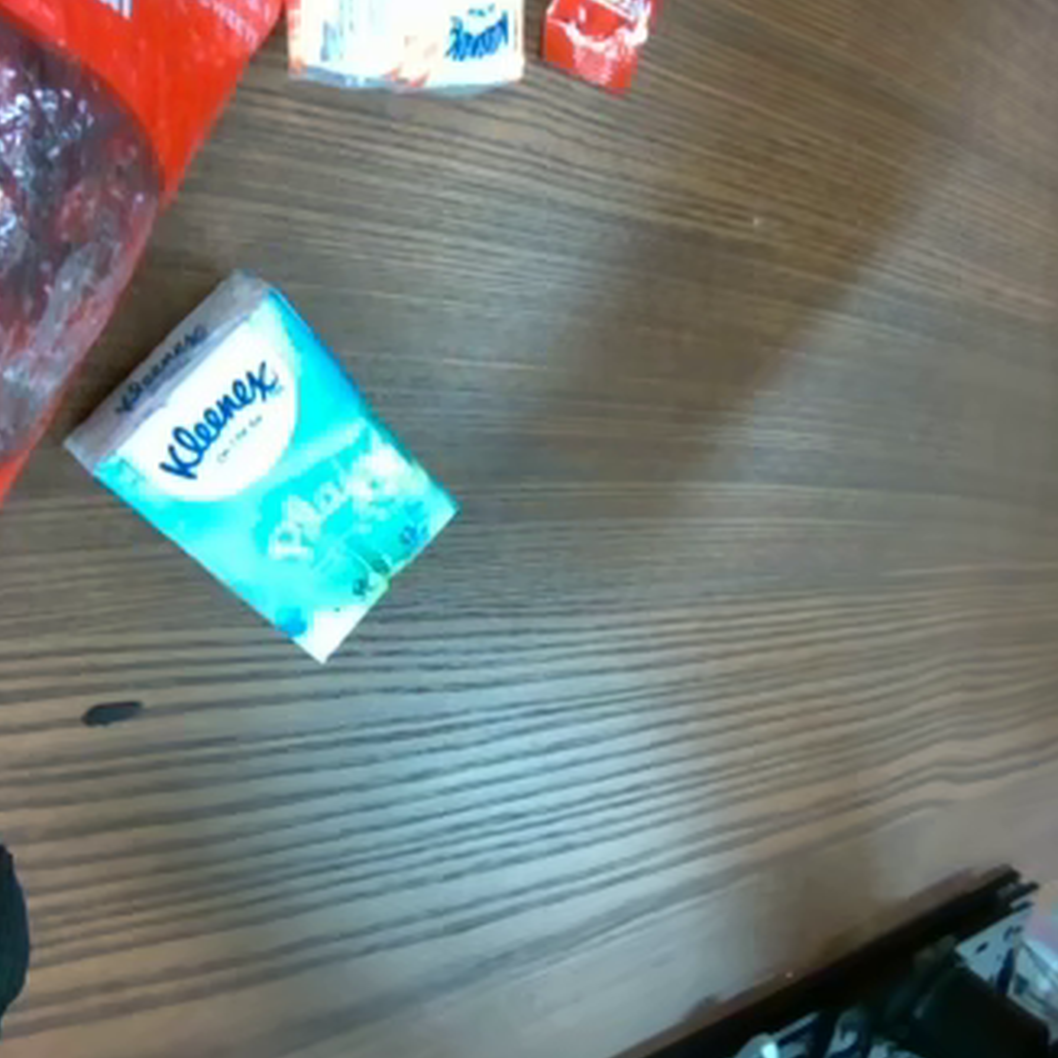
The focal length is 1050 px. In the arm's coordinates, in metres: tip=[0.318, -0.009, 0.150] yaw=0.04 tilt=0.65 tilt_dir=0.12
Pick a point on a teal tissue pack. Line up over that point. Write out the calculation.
Teal tissue pack: pixel (241, 448)
Where the gripper would land: (88, 449)
Error right in the picture ≈ 0.026 m
Error up in the picture ≈ -0.003 m
Picture right, in the arm's axes = (cos(yaw), sin(yaw)) = (cos(0.04), sin(0.04)) = (0.999, 0.040)
Picture up, in the arm's axes = (-sin(yaw), cos(yaw)) = (-0.040, 0.999)
Move = error right * picture right + error up * picture up = 0.026 * (0.999, 0.040) + (-0.003) * (-0.040, 0.999) = (0.026, -0.002) m
New position = tip + move = (0.318, -0.009) + (0.026, -0.002) = (0.344, -0.011) m
Distance to move = sqrt(0.026^2 + (-0.002)^2) = 0.026 m
Lined up before the move (within 0.02 m)? 0.026 >= 0.02, so no
